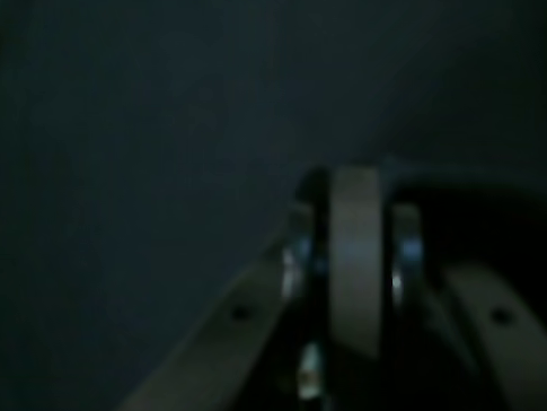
How far is the cloth at (232, 67) to pixel (290, 121)? (Unit: metres) Leave out the unit.
Answer: 0.035
distance camera the cloth at (232, 67)
(Unit: metres) Leave out the unit.
Answer: 0.242
What depth does the camera see pixel (205, 343) at? (Unit: metres) Leave out the unit.
Answer: 0.082
Looking from the camera, how much further away is pixel (290, 121) than pixel (413, 0)? (Unit: metres) Leave out the unit.
Answer: 0.040
